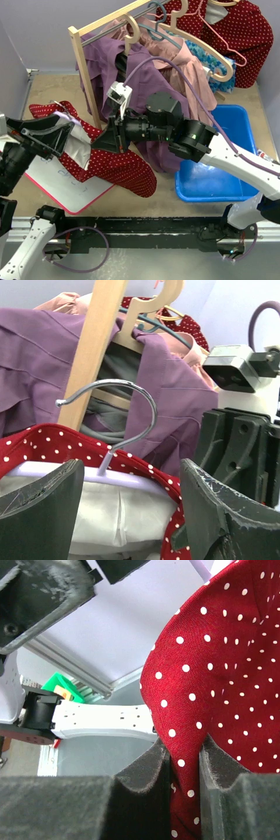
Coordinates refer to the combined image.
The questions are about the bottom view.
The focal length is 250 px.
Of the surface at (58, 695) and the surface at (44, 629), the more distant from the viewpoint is the surface at (58, 695).
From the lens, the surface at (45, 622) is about 13.1 cm away.
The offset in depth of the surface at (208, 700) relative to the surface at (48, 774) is -72.7 cm.
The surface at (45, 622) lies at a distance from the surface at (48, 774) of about 78.7 cm.
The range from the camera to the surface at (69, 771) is 78.1 cm.
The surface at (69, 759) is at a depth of 80.5 cm.
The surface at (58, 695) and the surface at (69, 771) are 35.0 cm apart.
